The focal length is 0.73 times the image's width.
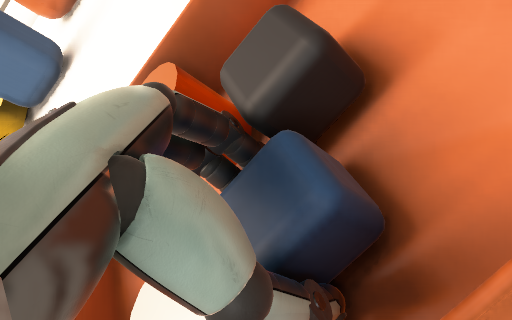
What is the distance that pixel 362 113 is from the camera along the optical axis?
0.530 feet

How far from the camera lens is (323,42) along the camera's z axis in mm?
139

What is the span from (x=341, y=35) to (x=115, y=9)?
1.563 feet

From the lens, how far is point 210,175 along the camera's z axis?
16.3 cm

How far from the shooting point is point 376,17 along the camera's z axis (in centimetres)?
17.9

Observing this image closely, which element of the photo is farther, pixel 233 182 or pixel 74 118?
pixel 233 182

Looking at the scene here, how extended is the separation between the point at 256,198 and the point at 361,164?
0.168ft

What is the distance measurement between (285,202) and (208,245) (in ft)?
0.134

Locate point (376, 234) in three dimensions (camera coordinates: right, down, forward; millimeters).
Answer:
(40, 25, 125)

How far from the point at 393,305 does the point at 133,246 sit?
8.9cm

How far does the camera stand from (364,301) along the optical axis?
129 millimetres

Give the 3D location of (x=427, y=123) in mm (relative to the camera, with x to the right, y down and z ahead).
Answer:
(63, -13, 139)

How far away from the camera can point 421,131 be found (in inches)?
5.49

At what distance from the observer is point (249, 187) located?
13.0 centimetres

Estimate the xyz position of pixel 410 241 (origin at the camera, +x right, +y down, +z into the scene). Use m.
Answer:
(0.052, 0.027, 0.126)

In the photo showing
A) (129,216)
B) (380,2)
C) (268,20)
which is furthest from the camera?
(380,2)

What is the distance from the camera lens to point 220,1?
21.3 cm

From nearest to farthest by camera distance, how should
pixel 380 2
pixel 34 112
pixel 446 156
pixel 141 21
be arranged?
pixel 446 156
pixel 380 2
pixel 141 21
pixel 34 112

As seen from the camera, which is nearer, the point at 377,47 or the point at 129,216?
the point at 129,216

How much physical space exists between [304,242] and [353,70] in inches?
2.99

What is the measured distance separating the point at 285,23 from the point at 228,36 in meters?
0.083

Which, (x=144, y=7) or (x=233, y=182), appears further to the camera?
(x=144, y=7)

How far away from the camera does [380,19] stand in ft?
0.578
